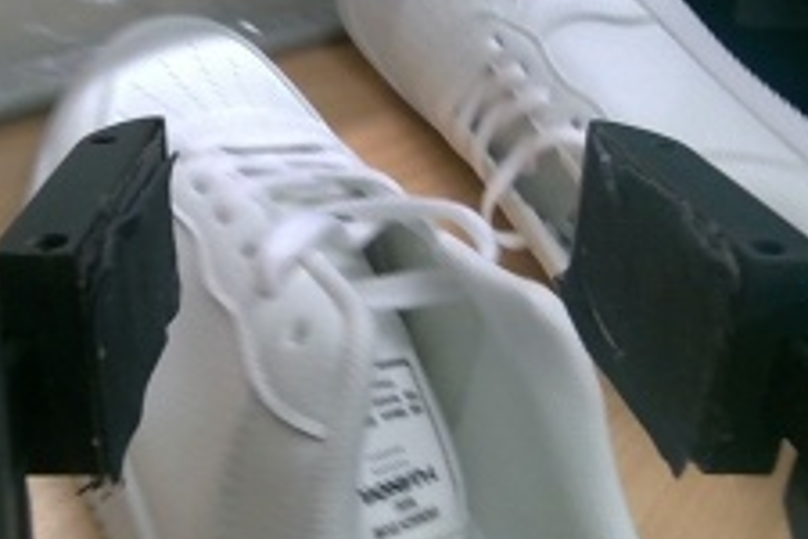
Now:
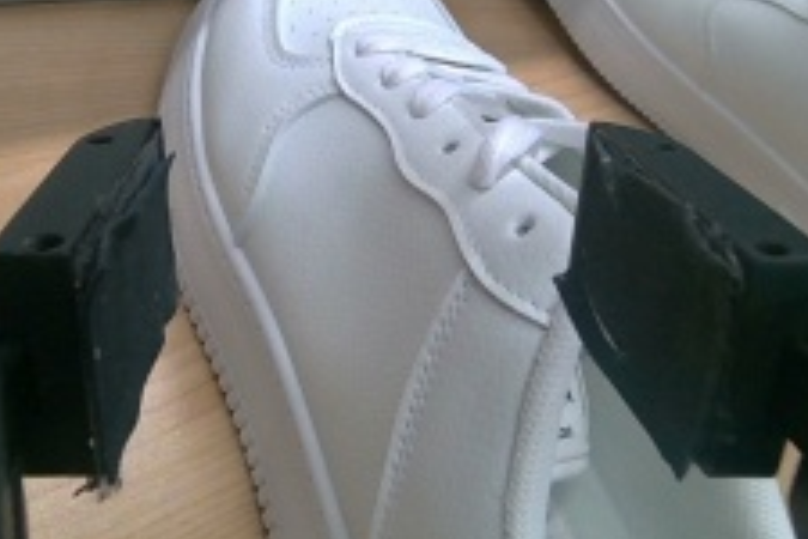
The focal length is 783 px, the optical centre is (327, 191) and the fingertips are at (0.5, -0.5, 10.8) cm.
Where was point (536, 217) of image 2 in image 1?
[309, 322]
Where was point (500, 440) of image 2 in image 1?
out of view
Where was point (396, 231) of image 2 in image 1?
[202, 347]
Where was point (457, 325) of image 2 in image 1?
[248, 446]
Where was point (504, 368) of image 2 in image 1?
[289, 488]
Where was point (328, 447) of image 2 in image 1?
out of view
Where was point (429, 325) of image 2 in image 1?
[228, 446]
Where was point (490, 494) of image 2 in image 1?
out of view
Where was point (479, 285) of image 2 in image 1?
[262, 403]
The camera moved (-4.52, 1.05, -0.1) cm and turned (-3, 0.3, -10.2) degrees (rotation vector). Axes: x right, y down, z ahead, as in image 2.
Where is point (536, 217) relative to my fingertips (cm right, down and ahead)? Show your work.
In image 1: (309, 322)
Lens distortion: small
Without the rotation = (309, 322) rotated by (3, -0.3, 10.2) degrees = (286, 275)
Disparity in x = 286 - 536 = -250 px
Pixels from centre = 286 - 327 = -41 px
Depth = (focal length * move right - pixels from centre * move ahead) / disparity = (783 * (-4.52) - (-41) * (-0.1)) / (-250) = (-3539.16 - 4.1) / (-250) = -3543.26 / (-250) = 14.2 cm
Right of the camera = (x - centre x) * depth / focal length = (536 - 327) * 14.2 / 783 = 3.8 cm
Down from the camera = (y - centre y) * depth / focal length = (217 - 191) * 14.2 / 783 = 0.5 cm
Offset = (right, down, depth) - fingertips = (3.8, 0.5, 14.2) - (0.5, -0.5, 10.8) = (3.3, 1.0, 3.4) cm
Between the fingers? no
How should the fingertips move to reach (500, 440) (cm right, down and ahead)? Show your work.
In image 1: out of view, so can't triangulate
Depth by eye ~ 13.1 cm
Right of the camera = (x - centre x) * depth / focal length = (500 - 327) * 13.1 / 783 = 2.9 cm
Down from the camera = (y - centre y) * depth / focal length = (440 - 191) * 13.1 / 783 = 4.2 cm
Offset = (right, down, depth) - fingertips = (2.9, 4.2, 13.1) - (0.5, -0.5, 10.8) = (2.4, 4.7, 2.3) cm
Between the fingers? no
